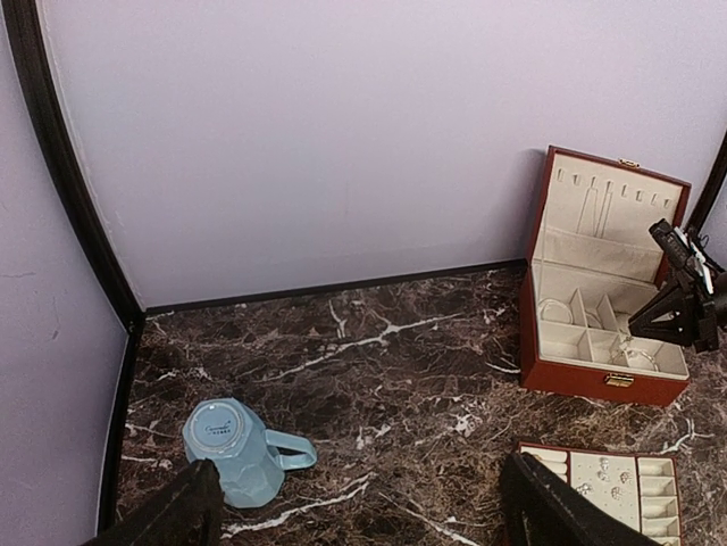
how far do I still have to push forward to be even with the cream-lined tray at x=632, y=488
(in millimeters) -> 119 millimeters
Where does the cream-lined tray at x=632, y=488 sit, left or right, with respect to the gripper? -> right
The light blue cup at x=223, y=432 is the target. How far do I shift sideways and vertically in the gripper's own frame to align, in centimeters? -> left by 10.9 centimeters, then down by 14.6 centimeters
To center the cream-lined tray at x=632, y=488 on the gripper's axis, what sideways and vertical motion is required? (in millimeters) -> right by 294 millimeters, then down by 243 millimeters
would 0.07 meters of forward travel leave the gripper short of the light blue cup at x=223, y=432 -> yes
